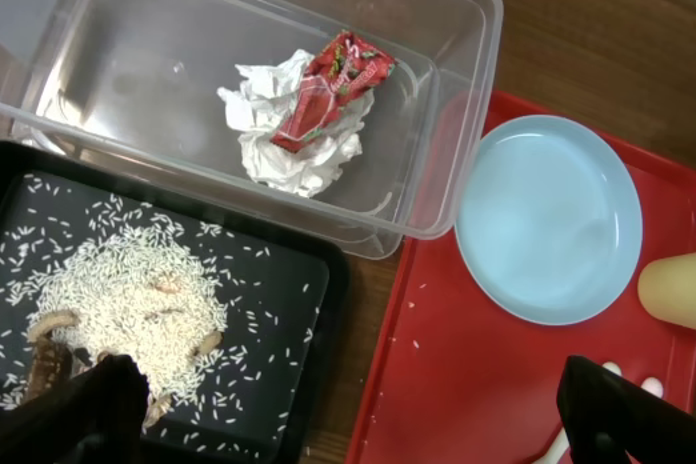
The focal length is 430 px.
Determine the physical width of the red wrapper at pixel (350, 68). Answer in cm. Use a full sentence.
The red wrapper at pixel (350, 68) measures 4.1cm across.
